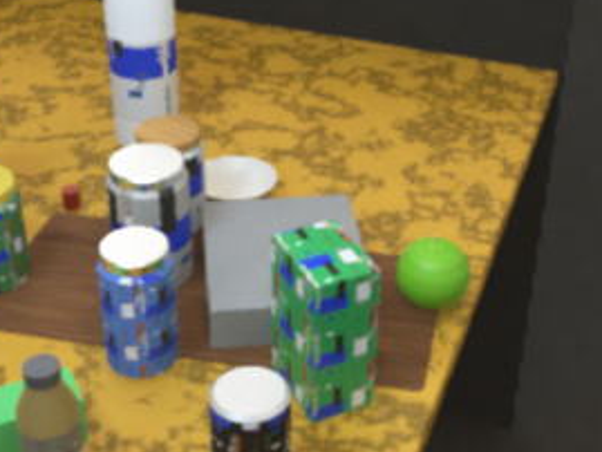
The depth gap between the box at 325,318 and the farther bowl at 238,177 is 43.5 centimetres.
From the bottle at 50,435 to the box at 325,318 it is 24.9 centimetres.
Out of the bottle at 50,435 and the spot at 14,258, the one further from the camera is the spot at 14,258.
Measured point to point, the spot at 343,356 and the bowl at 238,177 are 45.6 centimetres apart.
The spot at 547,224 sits 272.7 centimetres from the camera.
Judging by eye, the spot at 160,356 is 106.8 centimetres from the camera.
